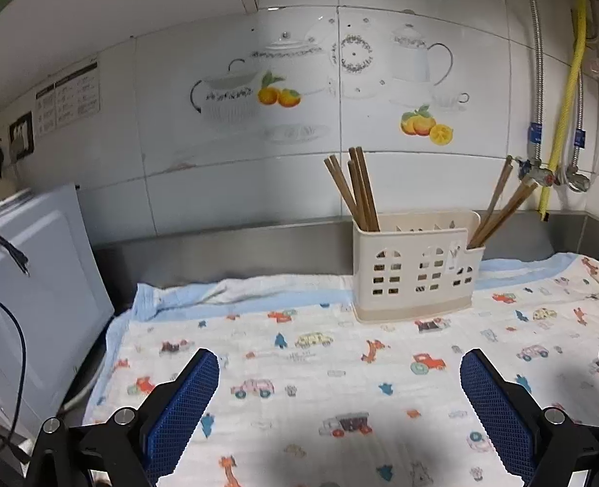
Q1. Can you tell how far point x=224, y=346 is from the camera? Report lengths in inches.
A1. 15.5

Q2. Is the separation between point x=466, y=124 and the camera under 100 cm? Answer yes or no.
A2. Yes

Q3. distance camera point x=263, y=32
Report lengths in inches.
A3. 15.0

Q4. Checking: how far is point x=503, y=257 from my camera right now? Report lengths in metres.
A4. 0.528

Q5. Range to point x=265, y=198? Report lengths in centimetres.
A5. 49.1

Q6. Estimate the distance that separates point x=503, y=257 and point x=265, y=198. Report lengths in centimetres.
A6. 49.3

